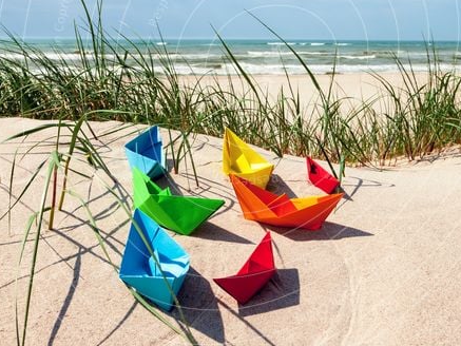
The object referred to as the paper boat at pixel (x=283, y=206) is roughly 0.17 meters long.
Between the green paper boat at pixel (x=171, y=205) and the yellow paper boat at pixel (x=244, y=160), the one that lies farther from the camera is the yellow paper boat.
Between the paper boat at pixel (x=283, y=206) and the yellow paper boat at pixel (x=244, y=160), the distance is 0.24 meters.
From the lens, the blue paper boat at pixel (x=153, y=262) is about 1.26 meters away.
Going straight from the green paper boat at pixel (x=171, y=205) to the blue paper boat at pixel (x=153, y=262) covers 0.15 meters.
